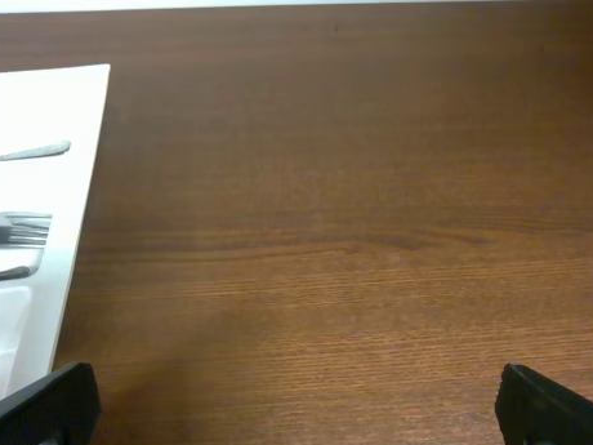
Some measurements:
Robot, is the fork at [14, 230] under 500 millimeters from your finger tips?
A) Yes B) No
A) Yes

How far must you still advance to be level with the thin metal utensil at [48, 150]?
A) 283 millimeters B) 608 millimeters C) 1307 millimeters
A) 283 millimeters

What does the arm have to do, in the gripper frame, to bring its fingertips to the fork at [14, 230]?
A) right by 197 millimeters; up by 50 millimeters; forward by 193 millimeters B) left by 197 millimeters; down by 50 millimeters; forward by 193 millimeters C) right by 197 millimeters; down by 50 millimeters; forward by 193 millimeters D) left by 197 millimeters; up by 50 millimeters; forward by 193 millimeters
B) left by 197 millimeters; down by 50 millimeters; forward by 193 millimeters

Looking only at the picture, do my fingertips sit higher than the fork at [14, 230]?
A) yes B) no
B) no

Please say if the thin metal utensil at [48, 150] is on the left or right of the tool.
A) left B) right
A) left

